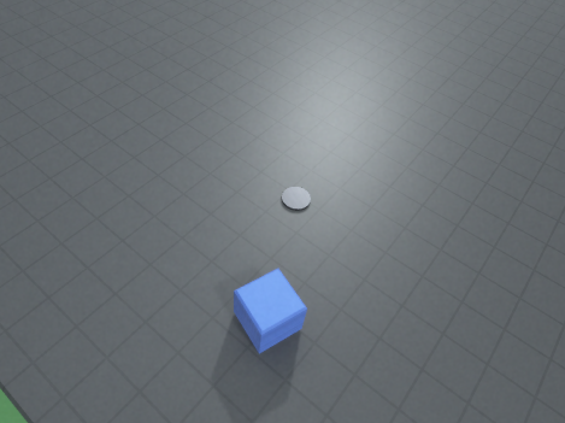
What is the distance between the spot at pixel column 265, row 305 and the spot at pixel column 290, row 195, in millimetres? 98
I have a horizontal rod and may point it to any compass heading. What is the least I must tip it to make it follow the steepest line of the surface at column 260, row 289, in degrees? 0
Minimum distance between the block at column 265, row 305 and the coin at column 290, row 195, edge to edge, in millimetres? 61
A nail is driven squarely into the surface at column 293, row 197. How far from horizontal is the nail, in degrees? 90
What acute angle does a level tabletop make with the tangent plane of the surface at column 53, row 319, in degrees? 0
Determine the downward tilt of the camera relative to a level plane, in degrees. 52
